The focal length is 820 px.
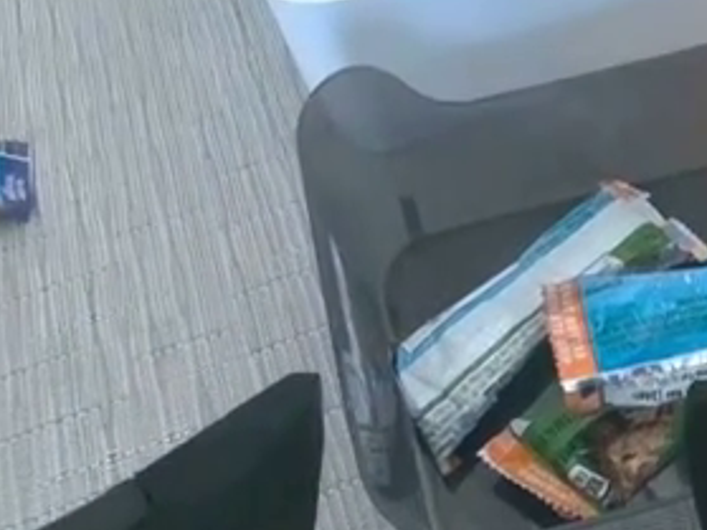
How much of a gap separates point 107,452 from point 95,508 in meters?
0.21

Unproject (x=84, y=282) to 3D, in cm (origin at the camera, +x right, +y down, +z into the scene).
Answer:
(-9.5, 0.7, 30.4)

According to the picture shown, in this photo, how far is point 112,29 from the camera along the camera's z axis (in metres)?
0.38

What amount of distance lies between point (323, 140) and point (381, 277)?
6.8 cm

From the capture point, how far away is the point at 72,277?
30.5cm

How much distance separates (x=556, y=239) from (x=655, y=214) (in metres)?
0.04

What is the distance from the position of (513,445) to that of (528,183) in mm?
98

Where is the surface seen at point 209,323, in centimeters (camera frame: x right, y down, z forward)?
(-4.8, 2.0, 28.5)

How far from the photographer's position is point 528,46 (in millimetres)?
289

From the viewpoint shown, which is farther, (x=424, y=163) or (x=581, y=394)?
(x=424, y=163)

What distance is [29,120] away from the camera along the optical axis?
0.36m

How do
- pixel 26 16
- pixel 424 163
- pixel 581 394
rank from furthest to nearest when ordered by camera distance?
pixel 26 16 → pixel 424 163 → pixel 581 394

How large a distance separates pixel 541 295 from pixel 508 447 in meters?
0.05

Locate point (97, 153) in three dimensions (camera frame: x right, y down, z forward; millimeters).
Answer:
(-100, -44, 338)

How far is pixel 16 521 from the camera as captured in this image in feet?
0.85

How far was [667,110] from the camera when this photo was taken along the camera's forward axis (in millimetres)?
261

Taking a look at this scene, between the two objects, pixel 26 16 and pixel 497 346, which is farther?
pixel 26 16

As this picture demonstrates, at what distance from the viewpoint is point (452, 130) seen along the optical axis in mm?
254

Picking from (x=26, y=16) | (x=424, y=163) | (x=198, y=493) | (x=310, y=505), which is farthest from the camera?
(x=26, y=16)

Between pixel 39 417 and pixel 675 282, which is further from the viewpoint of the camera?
pixel 39 417

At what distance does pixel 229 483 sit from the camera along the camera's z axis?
7.4 cm

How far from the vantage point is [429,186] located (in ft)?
0.89

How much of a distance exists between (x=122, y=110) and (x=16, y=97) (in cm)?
5.1
